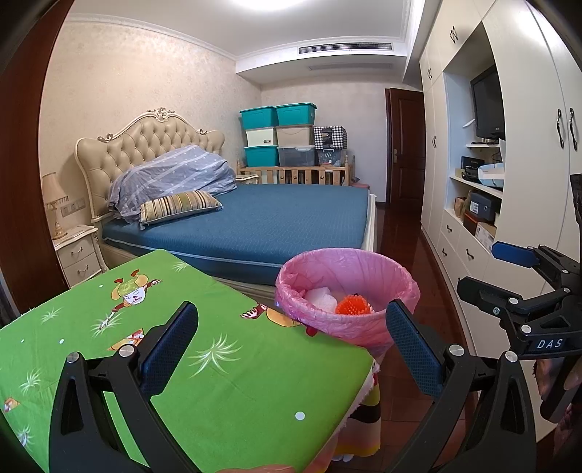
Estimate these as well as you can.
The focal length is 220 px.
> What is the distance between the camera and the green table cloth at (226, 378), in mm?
218 mm or so.
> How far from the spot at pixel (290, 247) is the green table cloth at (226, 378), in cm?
Around 67.5 cm.
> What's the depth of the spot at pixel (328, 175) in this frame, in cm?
Depth: 315.4 cm.
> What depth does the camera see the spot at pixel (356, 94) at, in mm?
It's 3236 mm away.
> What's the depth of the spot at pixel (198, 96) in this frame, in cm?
Estimated at 237.4 cm.
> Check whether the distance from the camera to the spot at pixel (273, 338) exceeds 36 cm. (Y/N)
N.
